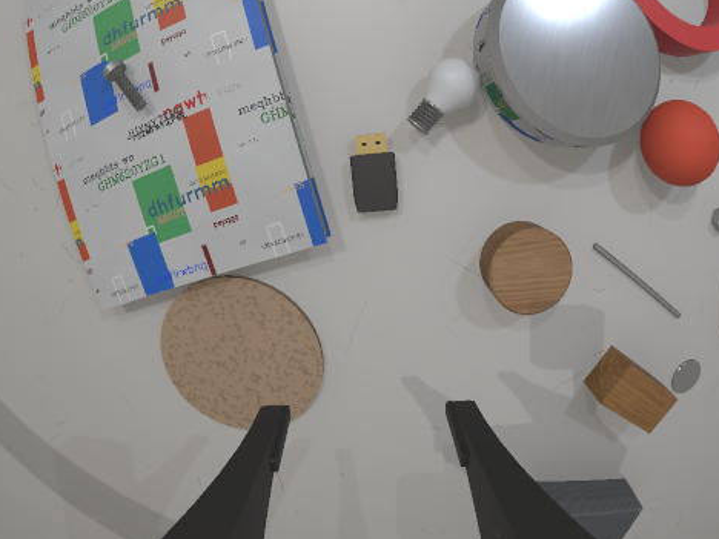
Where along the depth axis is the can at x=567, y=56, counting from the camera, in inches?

5.7in

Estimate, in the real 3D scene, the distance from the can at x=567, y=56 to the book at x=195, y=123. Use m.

0.162m

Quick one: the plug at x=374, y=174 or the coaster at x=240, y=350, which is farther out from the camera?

the coaster

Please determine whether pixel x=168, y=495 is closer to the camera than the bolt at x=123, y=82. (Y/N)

N

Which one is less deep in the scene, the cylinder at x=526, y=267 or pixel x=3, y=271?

the cylinder at x=526, y=267

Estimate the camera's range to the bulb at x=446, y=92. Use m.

0.165m

